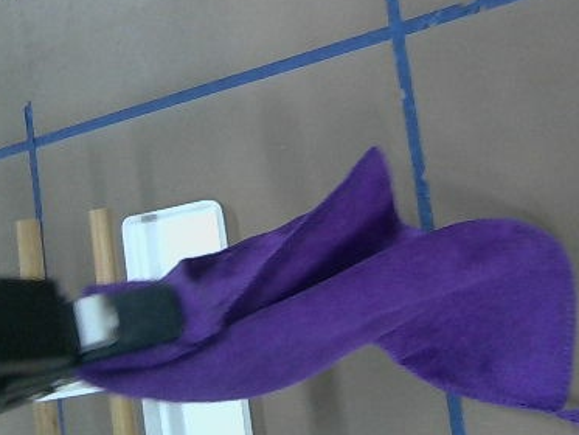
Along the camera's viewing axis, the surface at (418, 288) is 42.1 cm out.
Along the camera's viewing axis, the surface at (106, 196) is 66.3 cm out.
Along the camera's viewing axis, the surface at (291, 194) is 54.8 cm out.
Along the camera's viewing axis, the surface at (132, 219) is 63.9 cm out.
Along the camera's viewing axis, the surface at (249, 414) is 57.9 cm out.
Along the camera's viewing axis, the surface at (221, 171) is 58.6 cm out.
